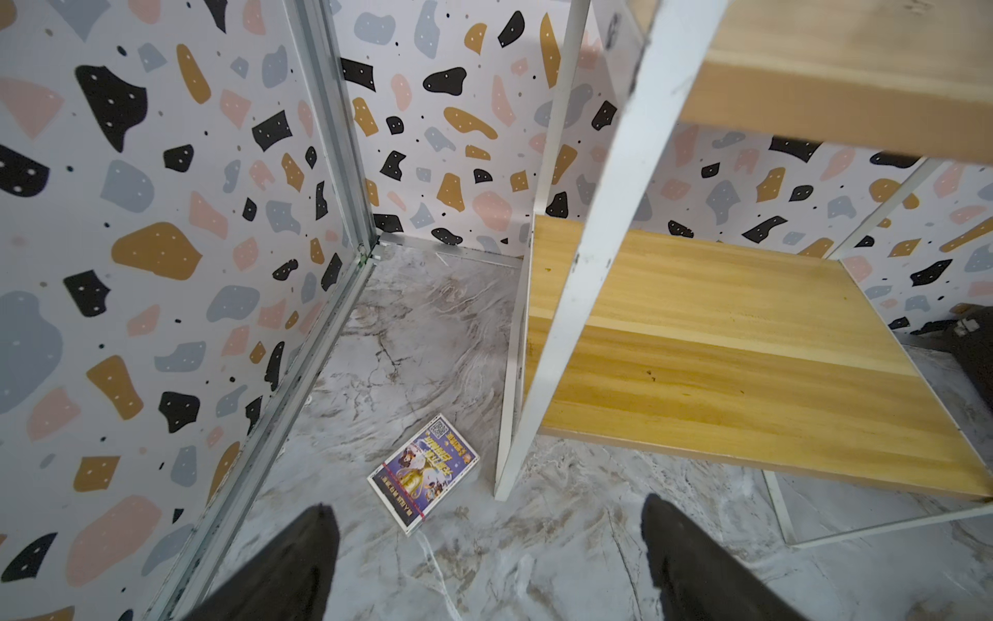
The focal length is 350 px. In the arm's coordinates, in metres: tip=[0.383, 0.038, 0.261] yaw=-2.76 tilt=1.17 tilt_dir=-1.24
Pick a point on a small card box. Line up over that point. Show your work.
Small card box: pixel (424, 473)
Going straight down, the gripper lands at: (461, 596)
Offset right in the picture: about -0.038 m
Offset up in the picture: about 0.084 m
Picture right, in the arm's axes = (cos(yaw), sin(yaw)) = (cos(-2.76), sin(-2.76)) = (-0.928, -0.372)
Picture up, in the arm's axes = (-sin(yaw), cos(yaw)) = (0.372, -0.928)
Move = offset right * picture right + offset up * picture up = -0.038 * (-0.928, -0.372) + 0.084 * (0.372, -0.928) = (0.067, -0.064) m
Goal = tip + move = (0.383, 0.038) + (0.067, -0.064) = (0.450, -0.026) m
Length of the move = sqrt(0.067^2 + (-0.064)^2) = 0.093 m
Lined up to begin with (within 0.02 m)? 0.093 >= 0.02, so no
